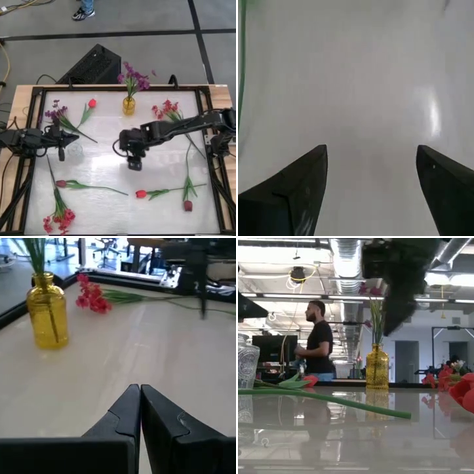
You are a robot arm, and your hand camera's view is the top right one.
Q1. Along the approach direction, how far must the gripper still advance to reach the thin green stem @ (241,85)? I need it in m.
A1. 0.151 metres forward.

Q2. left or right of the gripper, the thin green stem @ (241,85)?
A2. Confirmed: left.

